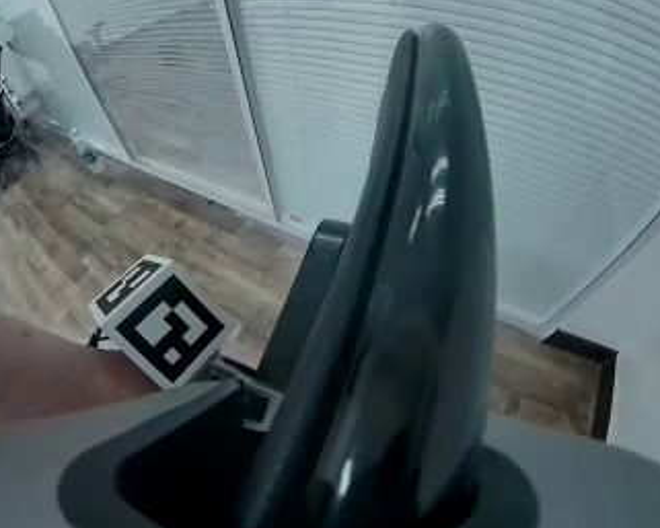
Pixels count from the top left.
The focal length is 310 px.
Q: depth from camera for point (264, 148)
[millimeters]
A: 1008 millimeters.
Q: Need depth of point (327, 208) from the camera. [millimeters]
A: 1118 millimeters.
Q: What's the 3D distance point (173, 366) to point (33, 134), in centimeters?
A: 372.8 centimeters.
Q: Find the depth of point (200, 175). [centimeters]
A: 142.5 centimeters.
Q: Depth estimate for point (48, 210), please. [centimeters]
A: 153.8 centimeters.
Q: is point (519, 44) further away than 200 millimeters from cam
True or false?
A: True.
